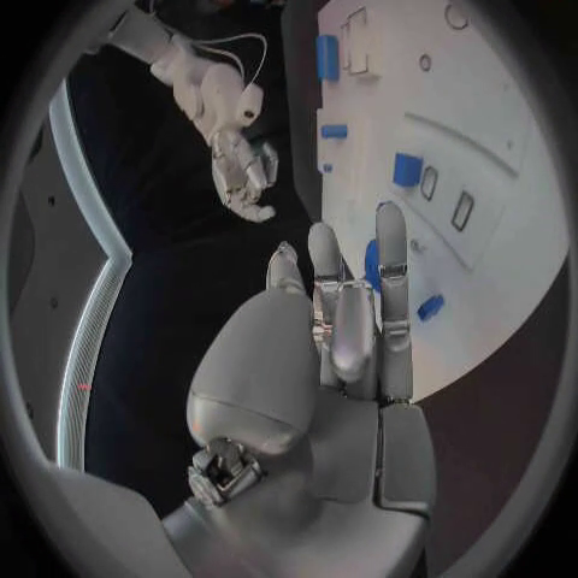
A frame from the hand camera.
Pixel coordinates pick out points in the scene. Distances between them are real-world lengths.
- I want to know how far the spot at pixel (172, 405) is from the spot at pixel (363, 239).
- Approximately 78.0 cm
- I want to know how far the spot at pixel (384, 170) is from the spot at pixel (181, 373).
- Approximately 80.2 cm
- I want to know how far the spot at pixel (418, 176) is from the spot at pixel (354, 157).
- Approximately 10.5 cm
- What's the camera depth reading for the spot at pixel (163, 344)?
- Approximately 62.3 cm
